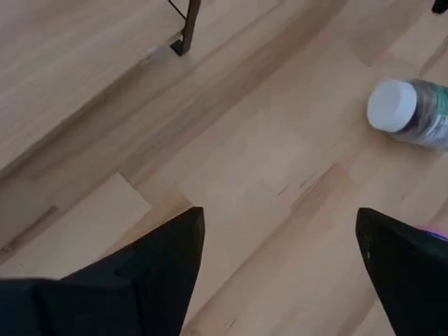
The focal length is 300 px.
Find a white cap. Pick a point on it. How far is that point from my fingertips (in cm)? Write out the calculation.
Where the fingertips would meet: pixel (284, 223), depth ~ 11.0 cm
White cap: pixel (392, 101), depth ~ 29.2 cm
Ahead = object depth - fingertip depth = 29.2 - 11.0 = 18.2 cm
Right of the fingertips ~ 12.2 cm
Down from the fingertips ~ -8.7 cm
Straight-line distance = sqrt(ahead**2 + right**2 + down**2) = sqrt(18.2**2 + 12.2**2 + (-8.7)**2) = 23.6 cm
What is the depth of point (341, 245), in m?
0.312
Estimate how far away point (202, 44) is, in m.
0.280
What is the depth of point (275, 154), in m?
0.296
